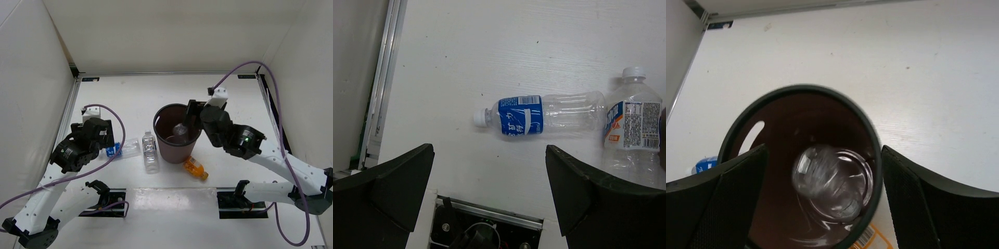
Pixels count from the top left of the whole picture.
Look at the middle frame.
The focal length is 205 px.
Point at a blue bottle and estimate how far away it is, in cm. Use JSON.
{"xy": [542, 115], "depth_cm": 31.3}
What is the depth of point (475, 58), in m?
0.392
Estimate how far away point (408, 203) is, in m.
0.109
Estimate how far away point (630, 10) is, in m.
0.355
